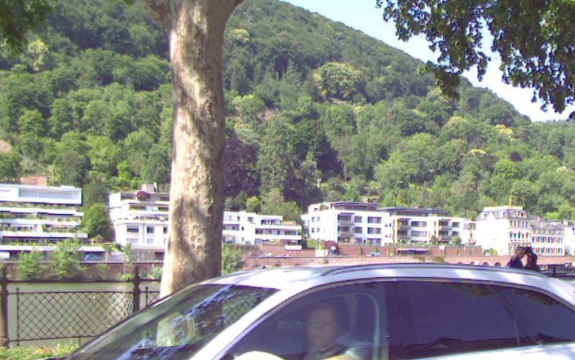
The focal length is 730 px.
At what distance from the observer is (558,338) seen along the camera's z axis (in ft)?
12.5

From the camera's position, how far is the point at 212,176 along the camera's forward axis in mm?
8279

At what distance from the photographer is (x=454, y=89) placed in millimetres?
20665

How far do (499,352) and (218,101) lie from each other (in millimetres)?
5487

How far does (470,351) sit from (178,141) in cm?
534

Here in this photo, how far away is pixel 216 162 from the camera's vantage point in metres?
8.35

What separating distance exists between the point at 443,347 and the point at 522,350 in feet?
1.33

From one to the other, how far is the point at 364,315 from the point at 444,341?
548mm

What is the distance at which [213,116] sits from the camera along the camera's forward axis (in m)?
8.32

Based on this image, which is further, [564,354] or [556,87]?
[556,87]

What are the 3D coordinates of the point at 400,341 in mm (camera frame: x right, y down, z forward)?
(601, 827, 3805)

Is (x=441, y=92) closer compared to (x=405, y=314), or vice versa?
(x=405, y=314)

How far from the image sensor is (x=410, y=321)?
3826mm

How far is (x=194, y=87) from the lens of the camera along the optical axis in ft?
27.1

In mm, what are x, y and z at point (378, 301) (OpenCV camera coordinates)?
(434, 559, 3427)

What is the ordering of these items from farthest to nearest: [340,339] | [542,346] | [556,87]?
1. [556,87]
2. [542,346]
3. [340,339]

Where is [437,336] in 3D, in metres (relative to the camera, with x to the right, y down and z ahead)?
(0.80, 0.80, 3.80)

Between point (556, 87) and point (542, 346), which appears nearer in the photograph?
point (542, 346)

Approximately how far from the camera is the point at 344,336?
3.23 metres

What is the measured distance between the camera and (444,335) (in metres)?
3.80

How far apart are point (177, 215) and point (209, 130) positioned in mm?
977

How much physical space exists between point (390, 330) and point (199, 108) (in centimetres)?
489

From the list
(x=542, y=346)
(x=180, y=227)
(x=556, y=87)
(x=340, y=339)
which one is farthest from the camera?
(x=556, y=87)
